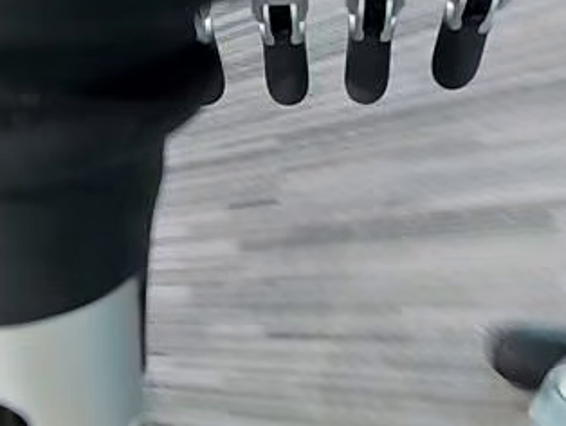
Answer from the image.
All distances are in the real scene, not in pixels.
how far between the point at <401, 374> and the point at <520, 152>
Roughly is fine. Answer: Approximately 274 millimeters.
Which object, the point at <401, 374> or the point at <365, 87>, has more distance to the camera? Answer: The point at <401, 374>.
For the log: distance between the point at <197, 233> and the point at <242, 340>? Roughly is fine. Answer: Approximately 171 millimeters.
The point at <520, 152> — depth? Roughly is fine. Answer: Approximately 595 millimeters.
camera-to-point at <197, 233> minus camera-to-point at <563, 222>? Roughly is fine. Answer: Approximately 262 millimeters.
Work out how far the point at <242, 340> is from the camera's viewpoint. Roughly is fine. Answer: Approximately 770 millimeters.
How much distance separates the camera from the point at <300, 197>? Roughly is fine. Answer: Approximately 738 millimeters.
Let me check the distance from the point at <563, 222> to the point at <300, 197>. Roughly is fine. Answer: Approximately 306 millimeters.
